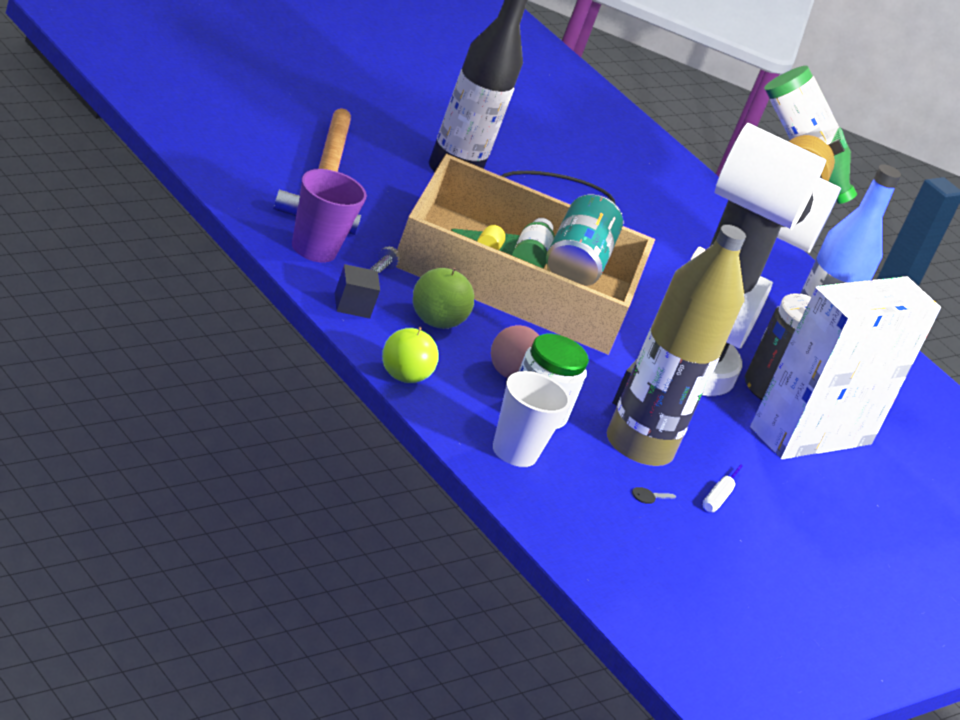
Input: does the block @ (357,291) sit further than 4.8 m away from the lens
Answer in JSON.
Output: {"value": false}
Input: Compute the norm of the vector from the block @ (357,291) to the screwdriver @ (720,492). In metres, please. Answer in JSON.
Output: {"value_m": 0.5}
Input: Give me the depth of the screwdriver @ (720,492). In metres, please. Answer in JSON.
Output: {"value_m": 2.9}
Input: How far away from the viewer does the box @ (844,366) sit, in metres? Answer in JSON.
Output: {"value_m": 3.0}
Input: Guess how far the bottle @ (535,242) is from the lens. In metres, please. Answer in JSON.
Output: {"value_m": 3.1}
Input: What's the camera depth reading for the surface at (580,374), in metres? Answer in JSON.
Output: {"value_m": 2.9}
Input: Between the surface at (657,377) and the surface at (86,506), which is further from where the shot was taken? Answer in JSON.
Output: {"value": "surface at (86,506)"}
